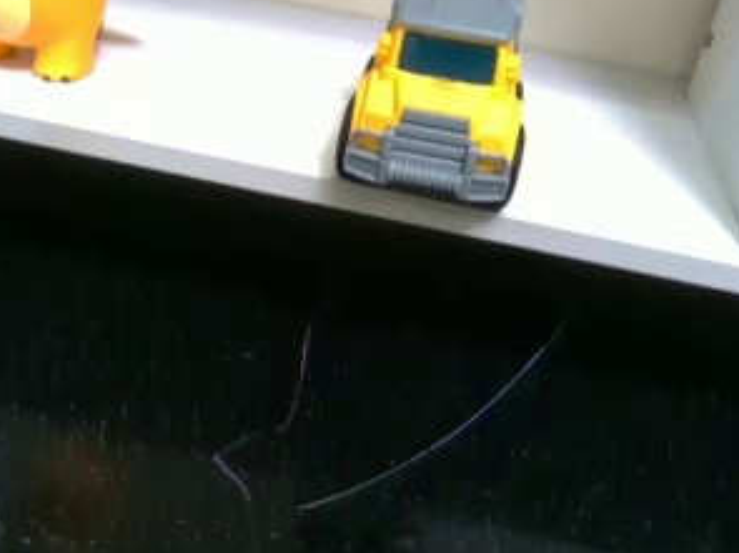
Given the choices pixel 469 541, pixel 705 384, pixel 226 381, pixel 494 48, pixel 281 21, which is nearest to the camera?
pixel 494 48

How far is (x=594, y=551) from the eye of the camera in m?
0.294

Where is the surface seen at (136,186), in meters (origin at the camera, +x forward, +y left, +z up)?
(0.458, 0.133, 0.052)

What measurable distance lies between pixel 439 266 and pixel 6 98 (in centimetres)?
22.6

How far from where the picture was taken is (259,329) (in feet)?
1.218

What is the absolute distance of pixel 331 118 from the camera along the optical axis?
1.136ft

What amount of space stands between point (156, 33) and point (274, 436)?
0.214 meters

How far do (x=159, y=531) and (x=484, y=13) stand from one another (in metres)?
0.207

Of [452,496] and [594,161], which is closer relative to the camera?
[452,496]

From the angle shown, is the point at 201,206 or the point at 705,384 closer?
the point at 705,384

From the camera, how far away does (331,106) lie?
35.6 centimetres

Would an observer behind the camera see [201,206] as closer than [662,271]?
No

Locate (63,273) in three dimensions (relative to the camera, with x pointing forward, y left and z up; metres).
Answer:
(0.384, 0.147, 0.001)

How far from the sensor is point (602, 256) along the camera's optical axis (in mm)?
303

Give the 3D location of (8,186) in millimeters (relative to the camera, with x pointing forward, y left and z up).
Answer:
(441, 200, 50)

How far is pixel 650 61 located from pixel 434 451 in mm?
261

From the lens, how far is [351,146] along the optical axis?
0.273 m

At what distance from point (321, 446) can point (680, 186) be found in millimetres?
181

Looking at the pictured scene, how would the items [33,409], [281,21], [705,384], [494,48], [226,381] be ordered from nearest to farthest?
[494,48] → [33,409] → [226,381] → [705,384] → [281,21]

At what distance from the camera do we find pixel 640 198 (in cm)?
32.5

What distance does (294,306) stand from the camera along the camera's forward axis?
0.389m

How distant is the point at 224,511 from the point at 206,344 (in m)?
0.092

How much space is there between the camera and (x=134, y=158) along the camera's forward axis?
12.31 inches
